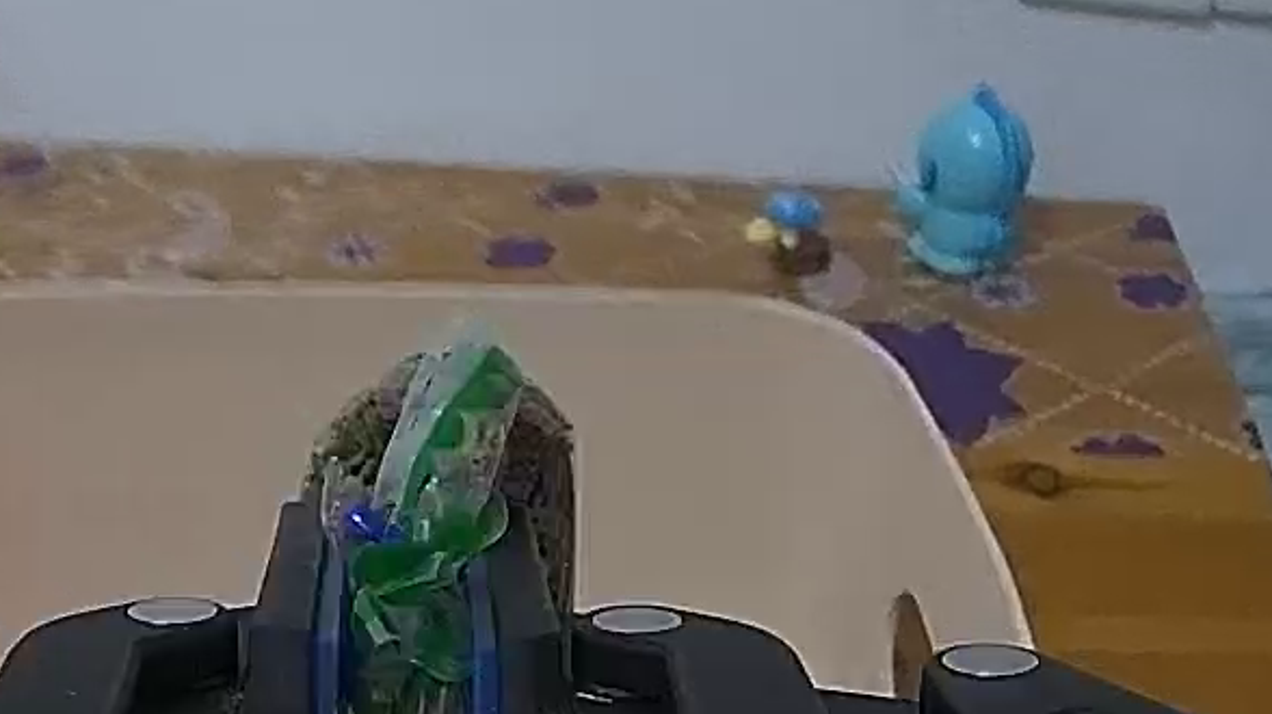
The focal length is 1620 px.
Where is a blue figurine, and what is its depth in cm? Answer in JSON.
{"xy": [968, 182], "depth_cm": 58.2}
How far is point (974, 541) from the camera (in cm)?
27.1
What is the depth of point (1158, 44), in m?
0.626
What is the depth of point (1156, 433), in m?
0.495
